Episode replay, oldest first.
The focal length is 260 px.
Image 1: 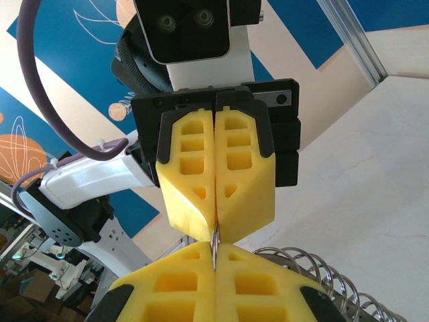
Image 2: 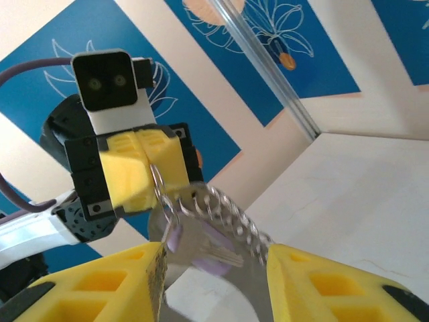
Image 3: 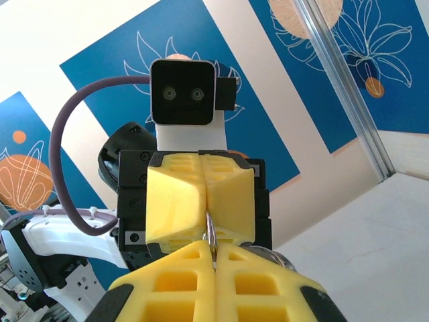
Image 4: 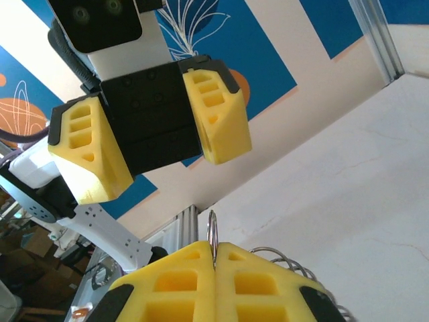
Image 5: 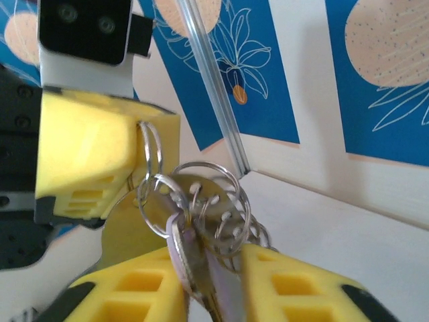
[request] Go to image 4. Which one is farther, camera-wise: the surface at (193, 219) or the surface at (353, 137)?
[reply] The surface at (193, 219) is the farther one.
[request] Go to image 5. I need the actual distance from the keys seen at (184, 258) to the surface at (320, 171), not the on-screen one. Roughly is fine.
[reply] Roughly 65 cm in a straight line.
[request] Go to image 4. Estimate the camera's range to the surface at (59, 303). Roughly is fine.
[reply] The camera is 267 cm from the surface at (59, 303).
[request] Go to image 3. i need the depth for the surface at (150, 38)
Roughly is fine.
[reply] It's about 70 cm away.
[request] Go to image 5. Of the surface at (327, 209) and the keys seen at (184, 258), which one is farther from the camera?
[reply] The surface at (327, 209).
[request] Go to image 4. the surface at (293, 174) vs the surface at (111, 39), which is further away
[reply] That's the surface at (293, 174).
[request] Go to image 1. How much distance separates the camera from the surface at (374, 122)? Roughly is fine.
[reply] About 63 cm.
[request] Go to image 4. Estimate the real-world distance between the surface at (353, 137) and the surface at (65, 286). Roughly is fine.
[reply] approx 305 cm
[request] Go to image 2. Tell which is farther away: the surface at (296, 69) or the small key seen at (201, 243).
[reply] The surface at (296, 69).
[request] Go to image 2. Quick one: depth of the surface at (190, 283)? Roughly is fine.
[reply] Depth: 74 cm.
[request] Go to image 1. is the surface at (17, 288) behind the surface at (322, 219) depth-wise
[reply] yep
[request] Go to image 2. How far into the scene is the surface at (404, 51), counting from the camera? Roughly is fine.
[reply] About 47 cm from the camera.
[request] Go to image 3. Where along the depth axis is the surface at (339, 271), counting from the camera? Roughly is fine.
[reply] Roughly 57 cm.
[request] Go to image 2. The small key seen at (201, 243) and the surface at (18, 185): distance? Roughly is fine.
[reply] Looks like 76 cm.
